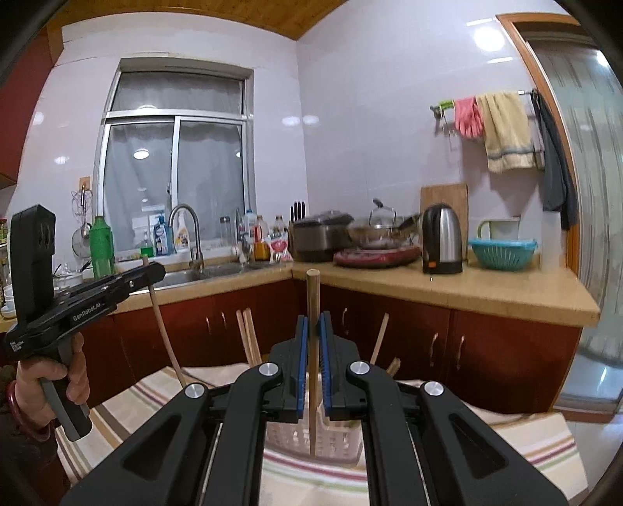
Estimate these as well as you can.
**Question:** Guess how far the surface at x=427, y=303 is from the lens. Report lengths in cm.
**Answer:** 56.7cm

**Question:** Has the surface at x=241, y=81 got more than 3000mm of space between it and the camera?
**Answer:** No

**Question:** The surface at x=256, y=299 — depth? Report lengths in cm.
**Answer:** 96.6cm

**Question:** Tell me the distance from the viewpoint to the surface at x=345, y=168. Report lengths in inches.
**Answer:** 57.4in

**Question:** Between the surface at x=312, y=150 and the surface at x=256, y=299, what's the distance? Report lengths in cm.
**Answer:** 126.1cm

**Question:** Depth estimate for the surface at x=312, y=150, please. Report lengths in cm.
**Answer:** 168.6cm

